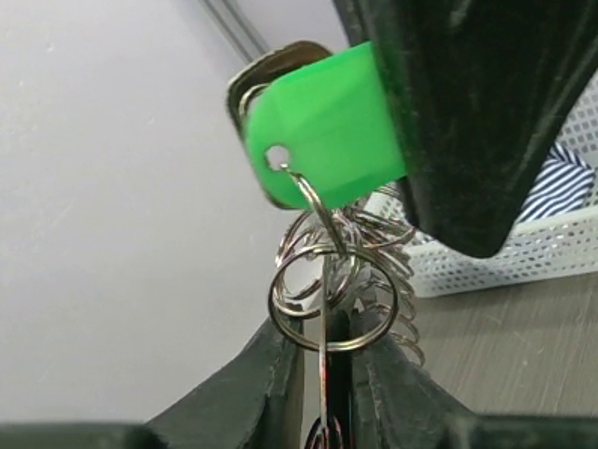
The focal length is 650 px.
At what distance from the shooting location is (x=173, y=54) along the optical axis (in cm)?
87.7

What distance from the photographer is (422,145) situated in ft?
0.323

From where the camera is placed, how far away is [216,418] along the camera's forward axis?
0.268 ft

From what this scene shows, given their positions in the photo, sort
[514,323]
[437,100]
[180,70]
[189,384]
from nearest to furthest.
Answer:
[437,100]
[514,323]
[189,384]
[180,70]

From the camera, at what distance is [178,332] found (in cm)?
82.6

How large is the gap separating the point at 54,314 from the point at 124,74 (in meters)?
0.305

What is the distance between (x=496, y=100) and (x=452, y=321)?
0.633 metres

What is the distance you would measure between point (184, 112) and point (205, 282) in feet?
0.746

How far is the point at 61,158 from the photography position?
75.9 cm

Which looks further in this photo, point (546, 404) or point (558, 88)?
point (546, 404)

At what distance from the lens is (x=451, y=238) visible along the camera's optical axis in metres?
0.104

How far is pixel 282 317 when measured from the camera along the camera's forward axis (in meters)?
0.127

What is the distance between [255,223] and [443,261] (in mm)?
330

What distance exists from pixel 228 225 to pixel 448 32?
0.813m

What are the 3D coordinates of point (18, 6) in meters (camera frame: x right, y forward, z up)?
(-0.313, 0.750, 0.244)

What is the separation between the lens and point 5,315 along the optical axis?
69.6cm

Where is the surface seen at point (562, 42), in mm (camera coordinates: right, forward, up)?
(41, 100, 28)

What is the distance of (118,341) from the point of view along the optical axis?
77.3 cm

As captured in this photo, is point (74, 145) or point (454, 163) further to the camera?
point (74, 145)

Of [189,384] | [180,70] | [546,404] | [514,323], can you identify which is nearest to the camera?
[546,404]

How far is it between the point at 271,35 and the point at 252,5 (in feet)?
0.161

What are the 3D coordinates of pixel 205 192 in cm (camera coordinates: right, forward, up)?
(-12.3, 88.2, 4.3)
